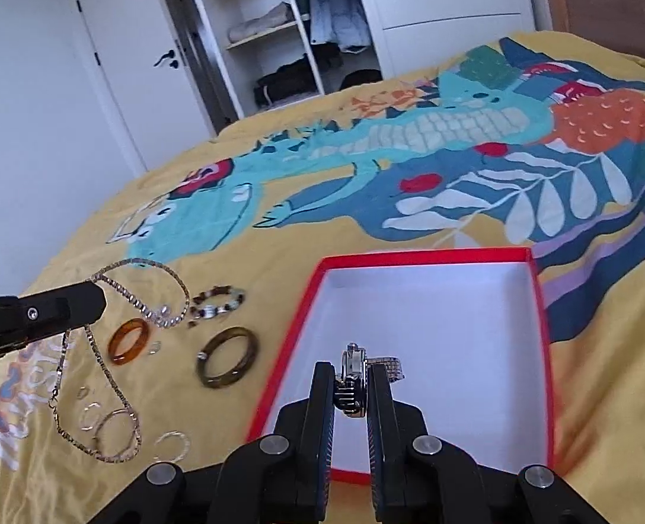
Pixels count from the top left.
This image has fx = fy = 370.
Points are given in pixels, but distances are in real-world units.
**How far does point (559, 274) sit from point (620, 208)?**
14 cm

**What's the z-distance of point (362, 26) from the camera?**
132 cm

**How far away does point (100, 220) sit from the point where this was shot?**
103 cm

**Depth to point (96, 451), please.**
31 cm

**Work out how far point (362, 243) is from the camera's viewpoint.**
43 cm

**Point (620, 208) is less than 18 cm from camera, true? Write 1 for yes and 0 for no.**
0

